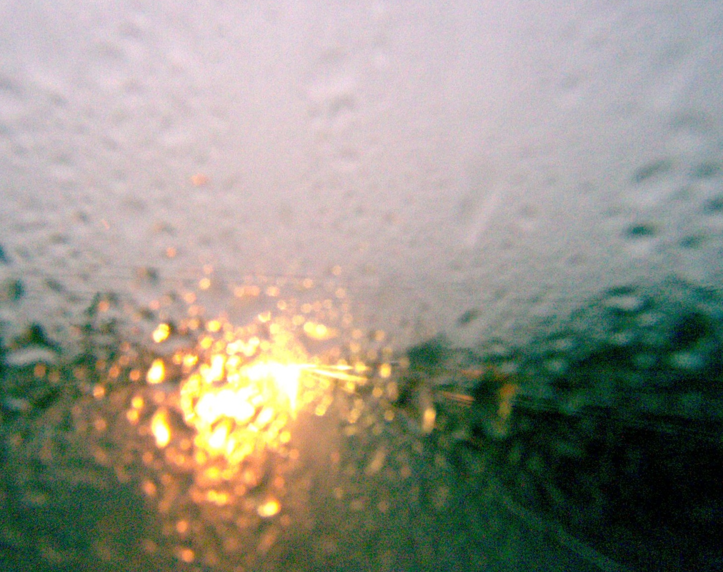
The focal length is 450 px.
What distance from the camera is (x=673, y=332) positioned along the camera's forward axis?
28.9m

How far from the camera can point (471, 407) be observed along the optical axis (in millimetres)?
9080

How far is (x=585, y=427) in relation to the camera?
6.61 m

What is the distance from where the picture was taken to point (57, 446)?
316 inches

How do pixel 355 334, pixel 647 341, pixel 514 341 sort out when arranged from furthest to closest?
pixel 514 341 > pixel 647 341 > pixel 355 334

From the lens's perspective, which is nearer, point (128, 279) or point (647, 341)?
point (647, 341)

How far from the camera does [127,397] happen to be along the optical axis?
19.8m

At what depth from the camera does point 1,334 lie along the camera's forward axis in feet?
57.0

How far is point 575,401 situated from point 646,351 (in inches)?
1034

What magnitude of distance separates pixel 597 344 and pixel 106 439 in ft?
105

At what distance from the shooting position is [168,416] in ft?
42.7

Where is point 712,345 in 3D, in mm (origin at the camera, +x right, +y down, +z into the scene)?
(18174, 3519, 27647)

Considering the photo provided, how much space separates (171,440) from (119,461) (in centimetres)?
220

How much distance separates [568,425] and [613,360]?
28.2m

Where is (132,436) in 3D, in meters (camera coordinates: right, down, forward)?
(-5.33, 3.42, 9.31)

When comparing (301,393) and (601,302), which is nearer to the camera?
(301,393)

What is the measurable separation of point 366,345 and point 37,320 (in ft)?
71.9

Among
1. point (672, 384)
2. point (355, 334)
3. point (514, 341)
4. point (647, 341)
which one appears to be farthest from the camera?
point (514, 341)

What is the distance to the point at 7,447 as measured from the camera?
25.8 ft

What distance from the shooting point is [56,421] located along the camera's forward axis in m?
11.6

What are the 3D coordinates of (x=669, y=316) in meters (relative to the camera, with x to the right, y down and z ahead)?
(17.27, 2.17, 29.93)

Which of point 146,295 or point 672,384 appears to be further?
point 146,295

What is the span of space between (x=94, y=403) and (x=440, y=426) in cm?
1519
